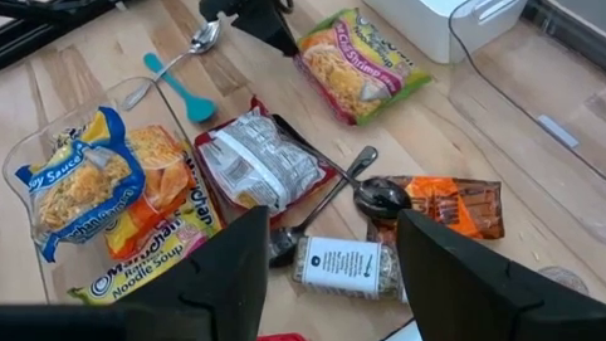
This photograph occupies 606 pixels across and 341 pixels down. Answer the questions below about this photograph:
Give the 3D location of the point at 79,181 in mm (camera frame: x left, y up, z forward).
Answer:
(194, -10, 352)

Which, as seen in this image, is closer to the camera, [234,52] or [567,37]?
[567,37]

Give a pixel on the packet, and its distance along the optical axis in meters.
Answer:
(363,63), 0.453 meters

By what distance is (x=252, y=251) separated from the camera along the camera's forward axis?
8.4cm

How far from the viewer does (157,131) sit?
42.5 cm

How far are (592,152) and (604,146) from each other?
0.043 ft

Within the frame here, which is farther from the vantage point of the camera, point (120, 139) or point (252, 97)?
point (252, 97)

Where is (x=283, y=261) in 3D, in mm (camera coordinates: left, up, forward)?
(19, -87, 397)

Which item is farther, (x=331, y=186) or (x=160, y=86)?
(x=160, y=86)

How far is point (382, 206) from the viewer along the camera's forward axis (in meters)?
0.390

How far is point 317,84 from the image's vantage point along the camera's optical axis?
1.559 feet

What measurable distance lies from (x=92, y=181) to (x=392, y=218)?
271mm

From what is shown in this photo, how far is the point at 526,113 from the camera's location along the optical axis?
17.10 inches

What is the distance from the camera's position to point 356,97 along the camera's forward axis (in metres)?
0.448

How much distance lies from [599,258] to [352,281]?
0.218m

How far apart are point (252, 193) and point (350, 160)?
0.117 meters

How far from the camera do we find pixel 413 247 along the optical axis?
0.308 feet

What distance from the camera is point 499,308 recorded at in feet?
0.205
